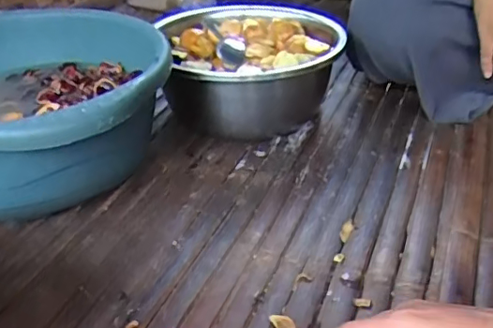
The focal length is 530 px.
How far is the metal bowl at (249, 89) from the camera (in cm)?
80.7
